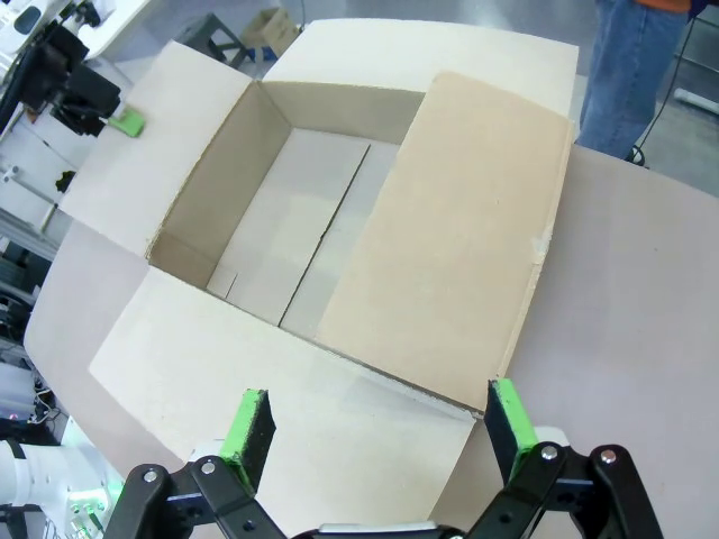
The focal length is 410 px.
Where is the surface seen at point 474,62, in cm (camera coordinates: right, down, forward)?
(11.3, -21.5, 35.4)

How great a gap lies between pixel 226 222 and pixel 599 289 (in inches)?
16.40

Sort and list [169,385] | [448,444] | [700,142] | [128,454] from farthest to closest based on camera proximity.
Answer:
1. [700,142]
2. [128,454]
3. [169,385]
4. [448,444]

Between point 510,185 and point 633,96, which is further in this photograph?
point 633,96

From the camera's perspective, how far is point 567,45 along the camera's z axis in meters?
0.34

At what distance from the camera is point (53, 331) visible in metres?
0.56

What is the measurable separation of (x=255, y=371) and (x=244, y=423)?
196 millimetres

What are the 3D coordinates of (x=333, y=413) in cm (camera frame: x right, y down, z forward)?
(-1.9, 9.4, 27.2)

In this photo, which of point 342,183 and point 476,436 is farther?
point 342,183

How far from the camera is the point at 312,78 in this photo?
40.5cm

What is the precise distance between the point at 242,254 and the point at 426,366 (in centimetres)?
30.0

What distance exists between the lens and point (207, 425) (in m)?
0.29

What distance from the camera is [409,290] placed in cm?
26.3

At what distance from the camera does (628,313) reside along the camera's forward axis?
0.32m

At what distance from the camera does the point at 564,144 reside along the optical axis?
11.16 inches

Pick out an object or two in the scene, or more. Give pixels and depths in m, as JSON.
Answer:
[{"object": "box", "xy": [449, 246], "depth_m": 0.269}]

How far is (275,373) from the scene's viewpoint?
296 millimetres

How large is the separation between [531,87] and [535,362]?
25.1cm
